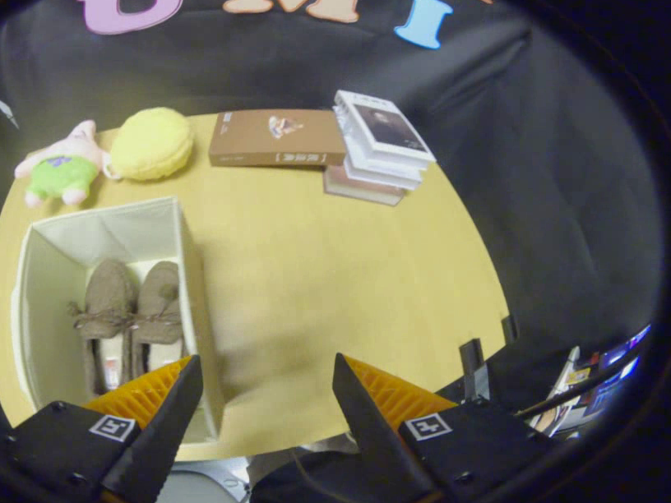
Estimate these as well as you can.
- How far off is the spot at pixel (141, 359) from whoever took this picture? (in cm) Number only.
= 25.8
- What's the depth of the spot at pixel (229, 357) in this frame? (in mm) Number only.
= 324
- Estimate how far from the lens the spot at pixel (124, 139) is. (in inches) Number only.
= 12.8
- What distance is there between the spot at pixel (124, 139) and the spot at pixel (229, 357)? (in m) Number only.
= 0.460
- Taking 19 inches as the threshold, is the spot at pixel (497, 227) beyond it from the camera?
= Yes
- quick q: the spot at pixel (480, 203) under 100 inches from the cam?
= Yes
